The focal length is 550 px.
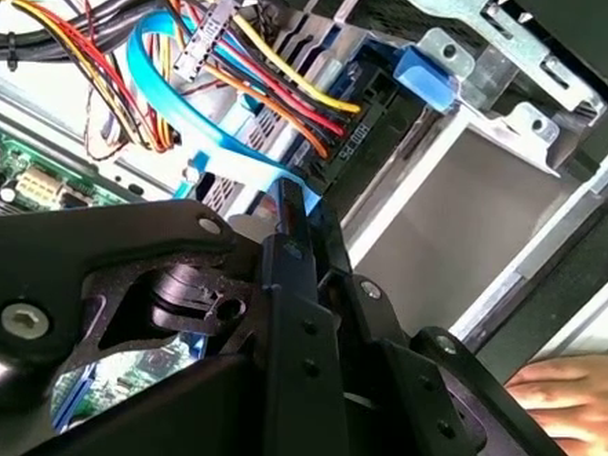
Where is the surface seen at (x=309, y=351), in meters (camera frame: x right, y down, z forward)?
(0.001, 0.020, 0.087)

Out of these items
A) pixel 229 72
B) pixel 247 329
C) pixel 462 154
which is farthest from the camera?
pixel 462 154

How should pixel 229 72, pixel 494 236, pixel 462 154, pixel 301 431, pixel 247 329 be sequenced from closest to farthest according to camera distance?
pixel 301 431
pixel 247 329
pixel 229 72
pixel 494 236
pixel 462 154

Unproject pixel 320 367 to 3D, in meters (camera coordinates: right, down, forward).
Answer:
(0.003, 0.022, 0.085)

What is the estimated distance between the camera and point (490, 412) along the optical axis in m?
0.106

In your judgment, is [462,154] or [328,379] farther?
[462,154]

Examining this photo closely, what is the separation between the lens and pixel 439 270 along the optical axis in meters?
0.233

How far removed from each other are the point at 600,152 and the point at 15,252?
0.152 metres

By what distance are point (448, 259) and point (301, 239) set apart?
0.393 feet

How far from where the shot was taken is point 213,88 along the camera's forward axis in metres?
0.290

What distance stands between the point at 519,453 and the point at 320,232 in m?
0.071

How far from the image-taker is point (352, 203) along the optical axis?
0.554ft

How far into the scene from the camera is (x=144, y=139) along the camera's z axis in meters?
0.235

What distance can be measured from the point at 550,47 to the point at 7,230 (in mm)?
134

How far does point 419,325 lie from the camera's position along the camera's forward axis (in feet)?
0.736

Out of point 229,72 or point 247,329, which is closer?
point 247,329

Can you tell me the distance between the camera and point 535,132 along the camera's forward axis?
0.544 ft

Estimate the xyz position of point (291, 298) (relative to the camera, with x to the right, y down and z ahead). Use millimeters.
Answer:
(-2, 13, 99)

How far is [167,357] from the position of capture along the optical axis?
1.111ft

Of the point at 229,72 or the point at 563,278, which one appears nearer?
the point at 229,72

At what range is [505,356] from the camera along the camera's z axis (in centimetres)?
17.8

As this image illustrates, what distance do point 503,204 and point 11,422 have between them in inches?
7.49

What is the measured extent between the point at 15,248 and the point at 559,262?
0.149 meters
